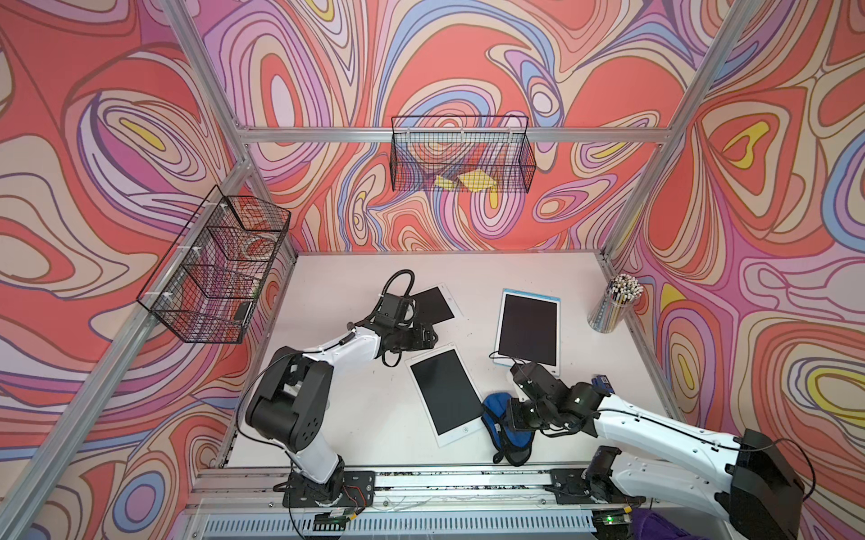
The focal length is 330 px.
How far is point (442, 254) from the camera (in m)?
1.26
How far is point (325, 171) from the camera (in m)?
1.02
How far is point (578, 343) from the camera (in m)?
1.00
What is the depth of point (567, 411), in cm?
58.1
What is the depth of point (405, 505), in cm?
73.8
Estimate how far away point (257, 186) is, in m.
1.01
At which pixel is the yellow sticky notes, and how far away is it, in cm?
(474, 179), 92.7 cm
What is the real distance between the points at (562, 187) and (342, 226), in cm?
76.1
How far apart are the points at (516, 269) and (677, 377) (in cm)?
56.5
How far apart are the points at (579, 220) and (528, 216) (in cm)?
18.5
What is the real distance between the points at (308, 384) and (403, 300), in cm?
33.1
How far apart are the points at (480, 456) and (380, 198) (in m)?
0.81
